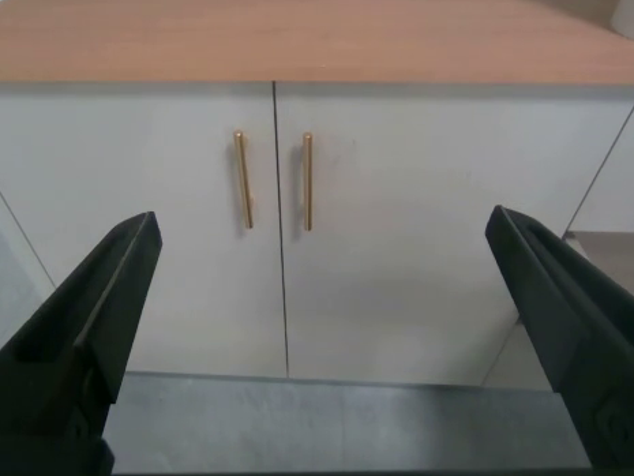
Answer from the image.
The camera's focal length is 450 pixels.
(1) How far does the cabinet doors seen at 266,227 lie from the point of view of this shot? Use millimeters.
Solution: around 615 millimetres
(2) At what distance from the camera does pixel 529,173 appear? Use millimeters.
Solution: around 563 millimetres
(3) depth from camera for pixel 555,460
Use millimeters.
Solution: around 899 millimetres
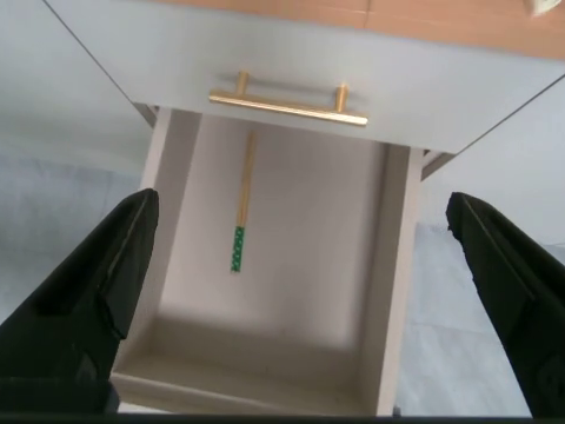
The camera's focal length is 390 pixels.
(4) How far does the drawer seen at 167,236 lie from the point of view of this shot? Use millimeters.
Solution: around 568 millimetres
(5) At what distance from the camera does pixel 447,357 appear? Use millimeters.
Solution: around 907 millimetres
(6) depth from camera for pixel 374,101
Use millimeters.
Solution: around 355 millimetres
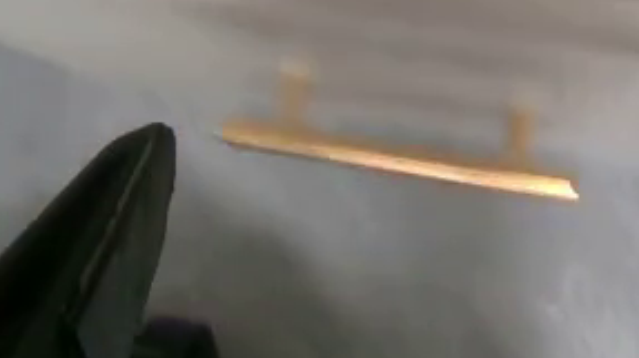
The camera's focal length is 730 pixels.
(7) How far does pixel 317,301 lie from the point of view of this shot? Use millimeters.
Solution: around 721 millimetres
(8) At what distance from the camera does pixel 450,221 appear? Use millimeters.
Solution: around 684 millimetres
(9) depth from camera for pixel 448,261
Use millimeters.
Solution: around 687 millimetres
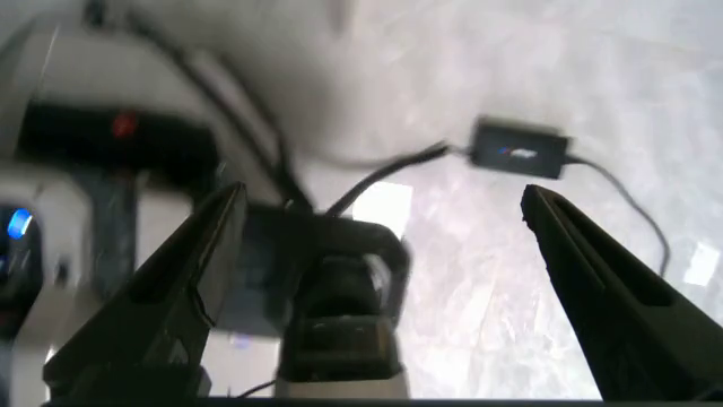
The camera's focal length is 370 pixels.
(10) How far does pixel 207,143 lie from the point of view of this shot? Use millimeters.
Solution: around 550 millimetres
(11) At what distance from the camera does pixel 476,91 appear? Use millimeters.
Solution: around 758 millimetres
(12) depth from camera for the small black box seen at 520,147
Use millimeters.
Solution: around 732 millimetres
